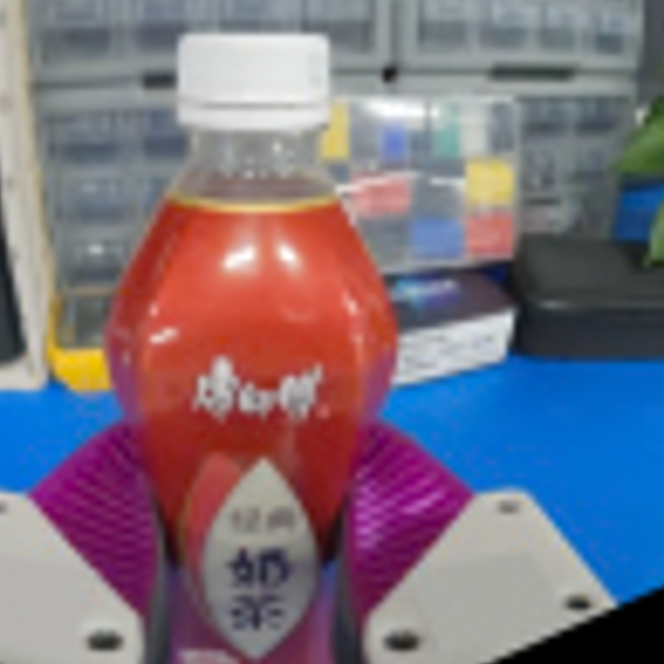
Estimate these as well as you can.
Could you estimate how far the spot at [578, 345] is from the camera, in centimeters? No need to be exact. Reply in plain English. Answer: I'd say 45 cm.
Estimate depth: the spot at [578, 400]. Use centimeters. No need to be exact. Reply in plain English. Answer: The depth is 42 cm.
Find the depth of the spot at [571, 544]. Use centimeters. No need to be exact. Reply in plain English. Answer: Approximately 31 cm.
